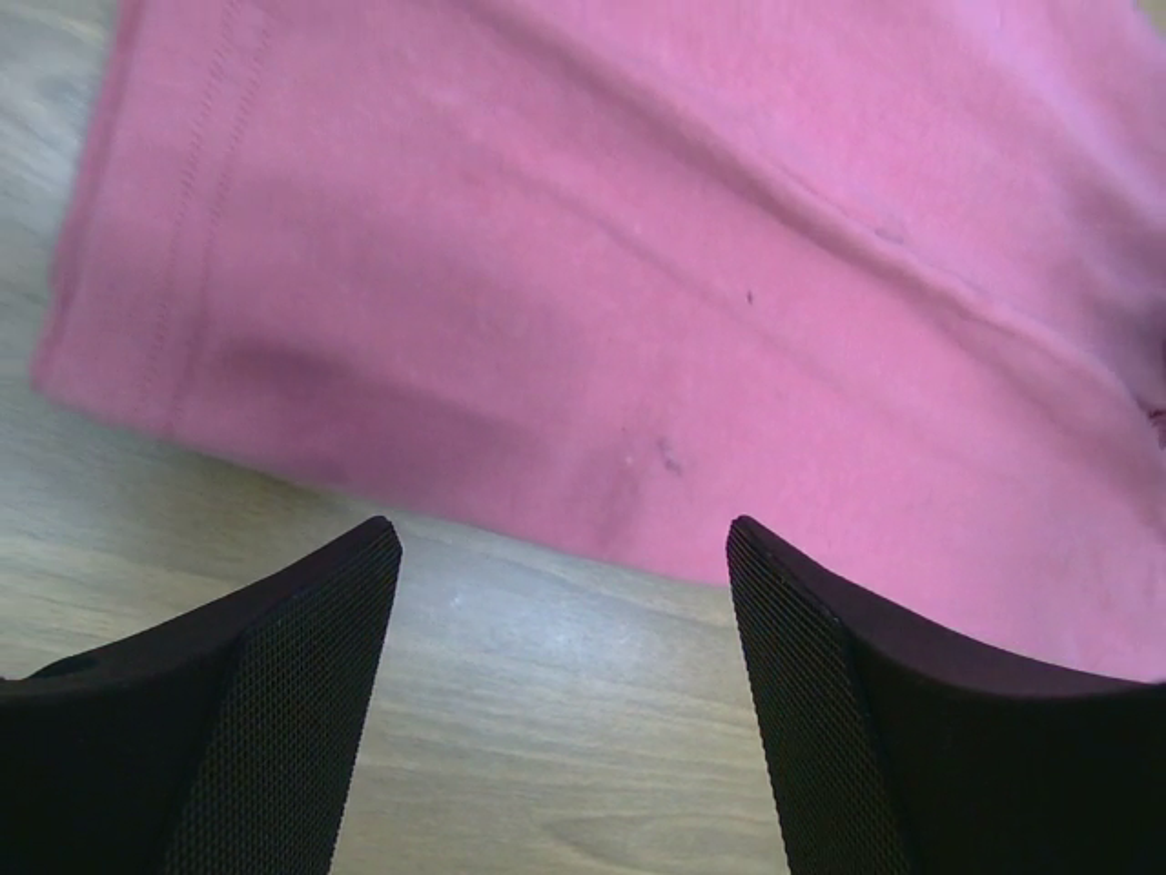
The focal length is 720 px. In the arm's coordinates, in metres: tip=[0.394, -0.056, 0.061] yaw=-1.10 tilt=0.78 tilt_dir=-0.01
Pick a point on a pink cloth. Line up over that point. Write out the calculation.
Pink cloth: at (593, 277)
Going straight down, the gripper lands at: (487, 471)
Gap right in the image ≈ 0.031 m
Gap up in the image ≈ 0.052 m
Image right, in the arm's axes = (cos(yaw), sin(yaw)) = (cos(-1.10), sin(-1.10)) = (0.454, -0.891)
Image up, in the arm's axes = (-sin(yaw), cos(yaw)) = (0.891, 0.454)
Move = gap right × image right + gap up × image up = 0.031 × (0.454, -0.891) + 0.052 × (0.891, 0.454) = (0.060, -0.004) m
Target = tip + move = (0.394, -0.056) + (0.060, -0.004) = (0.454, -0.060) m
Length of the move = √(0.060² + (-0.004)²) = 0.060 m
Lined up already (within 0.02 m)? 0.060 ≥ 0.02, so no
